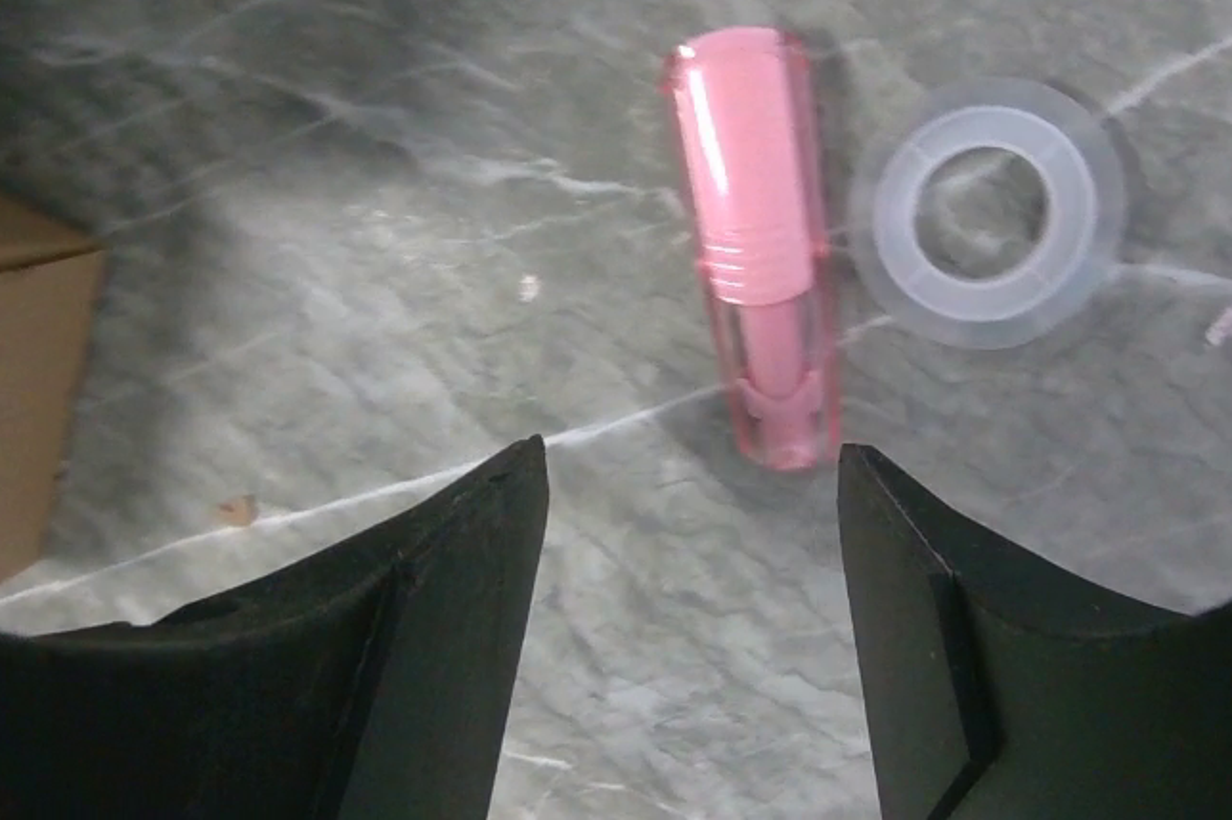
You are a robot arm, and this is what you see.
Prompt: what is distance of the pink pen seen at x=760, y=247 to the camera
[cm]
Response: I'd say 15.3 cm.

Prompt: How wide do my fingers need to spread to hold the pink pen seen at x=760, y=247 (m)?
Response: About 0.025 m.

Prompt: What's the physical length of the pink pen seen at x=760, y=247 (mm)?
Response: It's about 88 mm long.

